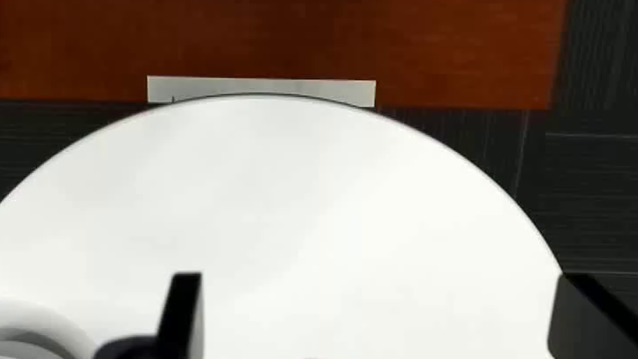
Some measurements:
The actual distance between pixel <133, 16> and pixel <112, 287> is close to twenty-nine inches.
The camera sees pixel <112, 287> at a depth of twenty-one inches.
Pixel <133, 16> sits forty-five inches from the camera.
The vector from pixel <118, 105> to pixel <602, 235> has a length of thirty-nine inches.
